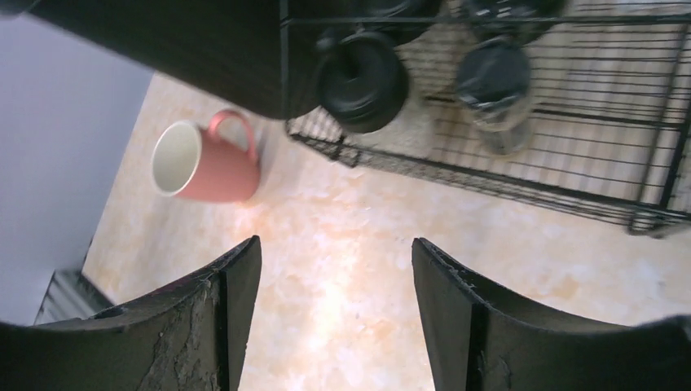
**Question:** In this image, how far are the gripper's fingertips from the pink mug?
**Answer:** My estimate: 260 millimeters.

